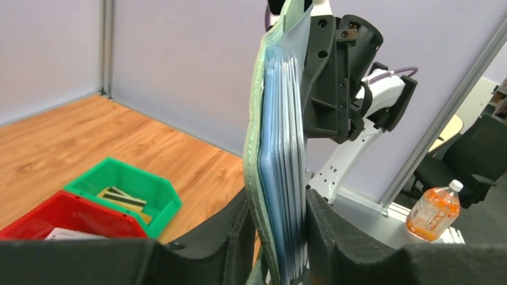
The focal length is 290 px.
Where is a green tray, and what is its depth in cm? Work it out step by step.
Pixel: (140, 184)
Edge pixels: (89, 170), (173, 217)
Apparent size = sqrt((173 - 89)^2 + (217 - 170)^2) = 96 px
Actual size: about 18.6 cm
Distance from the camera = focal length * actual size / apparent size = 290 * 18.6 / 96 = 56.2 cm
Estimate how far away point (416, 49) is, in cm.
74.1
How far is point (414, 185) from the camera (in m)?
2.66
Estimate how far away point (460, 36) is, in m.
0.71
